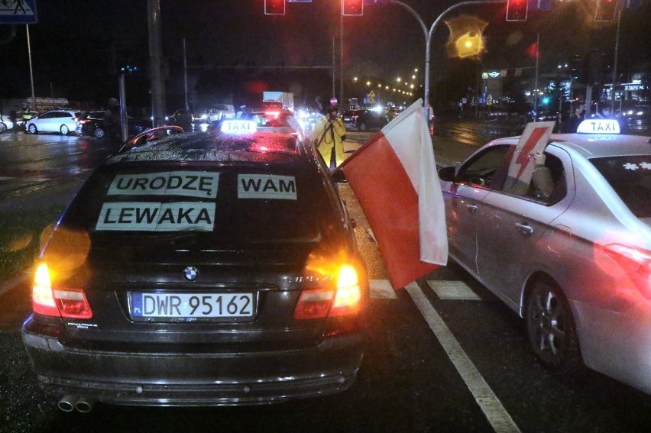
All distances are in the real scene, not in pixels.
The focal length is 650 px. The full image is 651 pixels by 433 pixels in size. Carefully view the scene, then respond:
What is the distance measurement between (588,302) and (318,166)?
5.80 feet

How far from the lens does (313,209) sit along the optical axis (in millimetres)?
3572

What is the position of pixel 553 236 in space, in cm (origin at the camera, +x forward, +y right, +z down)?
(421, 149, 13)

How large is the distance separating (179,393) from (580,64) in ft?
43.1

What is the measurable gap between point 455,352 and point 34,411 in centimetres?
279

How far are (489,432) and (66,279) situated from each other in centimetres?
234

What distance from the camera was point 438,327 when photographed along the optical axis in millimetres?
5203

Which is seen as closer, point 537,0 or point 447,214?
point 447,214

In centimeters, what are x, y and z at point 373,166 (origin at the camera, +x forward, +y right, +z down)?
(433, 32, -34)

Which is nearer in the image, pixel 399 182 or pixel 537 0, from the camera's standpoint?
pixel 399 182

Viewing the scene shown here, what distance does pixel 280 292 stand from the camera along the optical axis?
3.09m

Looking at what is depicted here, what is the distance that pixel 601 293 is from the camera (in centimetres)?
360

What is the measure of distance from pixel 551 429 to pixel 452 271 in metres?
3.50

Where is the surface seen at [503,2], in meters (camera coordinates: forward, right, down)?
(18.67, 5.14, -6.18)

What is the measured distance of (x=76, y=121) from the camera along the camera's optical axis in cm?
3753

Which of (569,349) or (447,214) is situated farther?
(447,214)

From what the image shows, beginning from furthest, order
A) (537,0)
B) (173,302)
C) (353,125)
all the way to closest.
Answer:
(353,125) > (537,0) > (173,302)

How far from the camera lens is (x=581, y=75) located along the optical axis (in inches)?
538

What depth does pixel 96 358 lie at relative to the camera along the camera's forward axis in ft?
9.93

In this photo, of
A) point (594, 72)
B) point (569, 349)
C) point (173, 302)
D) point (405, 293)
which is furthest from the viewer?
point (594, 72)

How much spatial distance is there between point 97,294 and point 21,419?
1.14 meters

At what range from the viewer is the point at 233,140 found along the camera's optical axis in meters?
4.48

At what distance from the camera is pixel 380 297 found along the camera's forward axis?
6.02 meters
